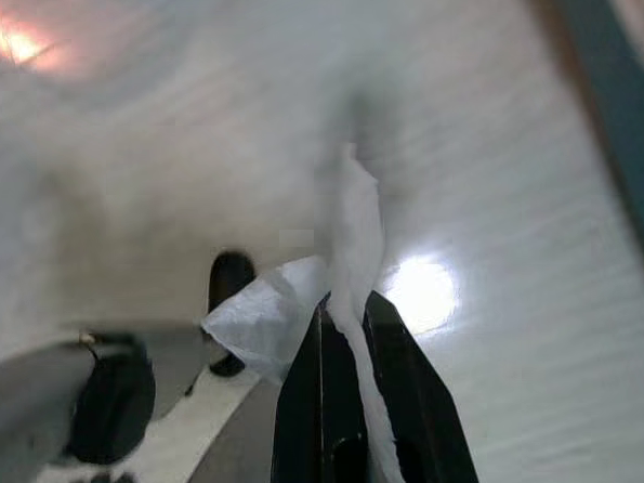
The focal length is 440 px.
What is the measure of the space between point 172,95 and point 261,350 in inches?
23.51

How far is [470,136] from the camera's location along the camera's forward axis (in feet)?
1.892

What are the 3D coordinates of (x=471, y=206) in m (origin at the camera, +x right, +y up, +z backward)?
(0.196, 0.046, -0.580)

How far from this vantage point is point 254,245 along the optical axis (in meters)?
0.610

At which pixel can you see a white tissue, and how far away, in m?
(291,300), 0.119 m

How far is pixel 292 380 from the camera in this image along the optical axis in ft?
0.236

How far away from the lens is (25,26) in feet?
2.240

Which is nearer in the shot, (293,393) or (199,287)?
(293,393)

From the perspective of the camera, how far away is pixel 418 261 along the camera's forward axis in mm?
596

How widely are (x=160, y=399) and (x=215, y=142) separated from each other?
39.3cm

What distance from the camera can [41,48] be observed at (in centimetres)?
67.9

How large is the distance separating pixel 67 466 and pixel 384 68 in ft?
1.808

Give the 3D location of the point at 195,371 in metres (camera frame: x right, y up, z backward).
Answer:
(-0.111, -0.114, -0.382)

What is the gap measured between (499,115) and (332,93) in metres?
0.222

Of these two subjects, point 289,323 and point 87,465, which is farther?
point 87,465

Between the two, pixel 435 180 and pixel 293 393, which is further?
pixel 435 180

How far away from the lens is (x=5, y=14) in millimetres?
691

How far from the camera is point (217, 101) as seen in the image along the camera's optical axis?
61.6cm
